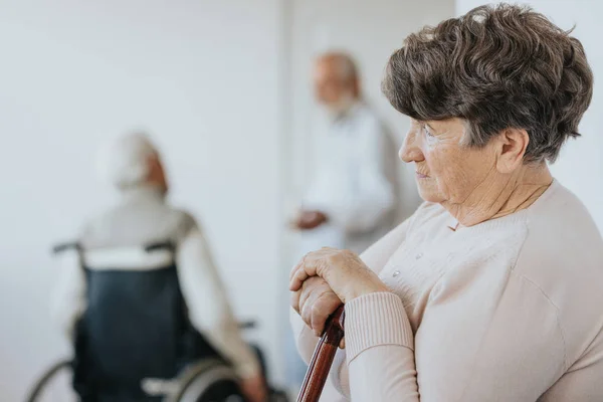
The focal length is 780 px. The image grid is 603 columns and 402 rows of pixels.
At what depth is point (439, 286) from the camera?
2.73 feet

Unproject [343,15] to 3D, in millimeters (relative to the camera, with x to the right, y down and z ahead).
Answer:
(148, -660, 2764)

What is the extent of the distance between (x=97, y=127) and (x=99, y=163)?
0.43ft

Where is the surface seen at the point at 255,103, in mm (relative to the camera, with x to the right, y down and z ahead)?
(-165, -353, 2795)

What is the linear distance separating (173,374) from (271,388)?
1.26 feet

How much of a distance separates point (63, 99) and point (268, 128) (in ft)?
2.34

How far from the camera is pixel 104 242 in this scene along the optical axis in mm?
2514

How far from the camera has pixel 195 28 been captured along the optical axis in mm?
2732

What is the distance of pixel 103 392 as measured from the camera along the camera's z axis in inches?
99.5

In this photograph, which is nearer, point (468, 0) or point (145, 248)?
point (468, 0)

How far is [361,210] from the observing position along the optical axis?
2578 mm

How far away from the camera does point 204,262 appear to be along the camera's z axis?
2596 mm

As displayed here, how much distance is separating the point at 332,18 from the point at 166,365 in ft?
4.38

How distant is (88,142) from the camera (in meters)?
2.63

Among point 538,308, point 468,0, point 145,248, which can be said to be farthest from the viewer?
point 145,248

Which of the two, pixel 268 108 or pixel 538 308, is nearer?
pixel 538 308

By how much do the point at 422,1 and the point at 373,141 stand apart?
0.49m

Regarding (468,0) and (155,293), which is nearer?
(468,0)

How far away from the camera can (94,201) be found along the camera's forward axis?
259 centimetres

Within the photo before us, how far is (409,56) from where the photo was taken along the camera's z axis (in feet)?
2.77

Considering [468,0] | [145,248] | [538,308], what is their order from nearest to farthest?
1. [538,308]
2. [468,0]
3. [145,248]

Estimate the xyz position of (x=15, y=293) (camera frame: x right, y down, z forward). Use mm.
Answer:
(-956, 311, 2596)

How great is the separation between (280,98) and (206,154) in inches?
13.3
